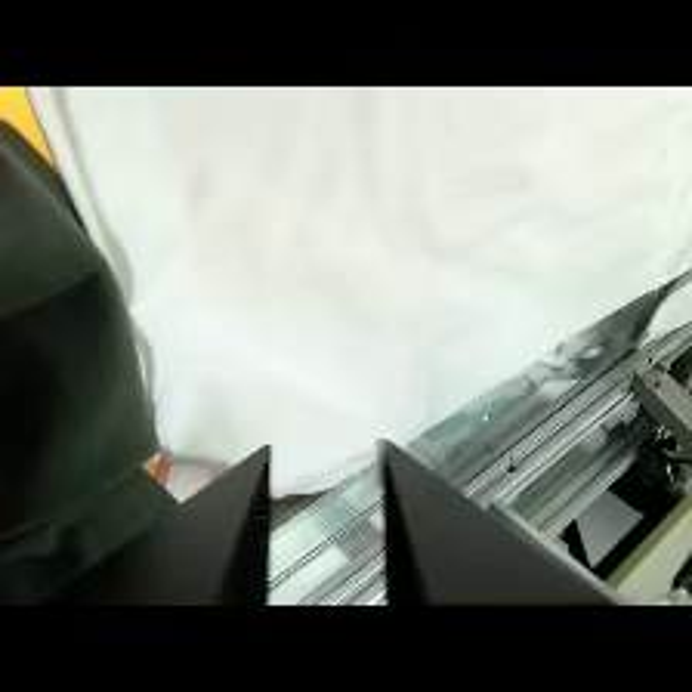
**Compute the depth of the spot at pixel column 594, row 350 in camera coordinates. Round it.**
About 51 cm.

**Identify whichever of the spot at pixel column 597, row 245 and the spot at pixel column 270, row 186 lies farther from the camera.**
The spot at pixel column 597, row 245.

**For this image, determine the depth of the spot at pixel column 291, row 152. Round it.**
About 25 cm.

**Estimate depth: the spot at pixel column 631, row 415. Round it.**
About 65 cm.

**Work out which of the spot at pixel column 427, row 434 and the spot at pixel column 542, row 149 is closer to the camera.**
The spot at pixel column 542, row 149.

